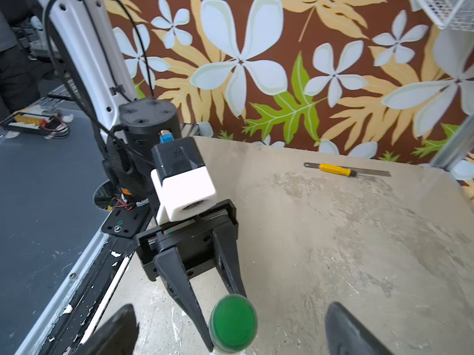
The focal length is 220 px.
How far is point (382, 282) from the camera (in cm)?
38.4
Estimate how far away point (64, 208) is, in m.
0.47
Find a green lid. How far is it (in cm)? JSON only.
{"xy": [234, 315], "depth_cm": 15.3}
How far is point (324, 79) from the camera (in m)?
0.54
